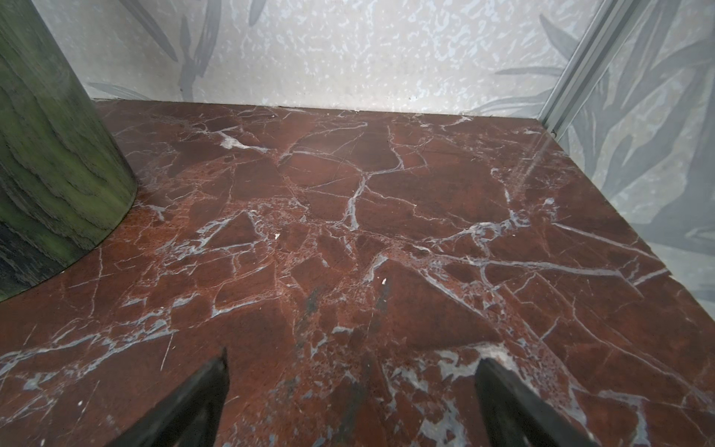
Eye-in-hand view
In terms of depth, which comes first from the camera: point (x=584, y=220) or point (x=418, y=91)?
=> Point (x=584, y=220)
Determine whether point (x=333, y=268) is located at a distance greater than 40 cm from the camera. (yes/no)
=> No
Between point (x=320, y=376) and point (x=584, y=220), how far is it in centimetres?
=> ~28.5 cm
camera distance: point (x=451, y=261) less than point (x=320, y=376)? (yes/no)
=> No
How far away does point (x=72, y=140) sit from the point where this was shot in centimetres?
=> ~18.6 cm
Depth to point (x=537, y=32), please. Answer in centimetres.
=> ~34.3 cm
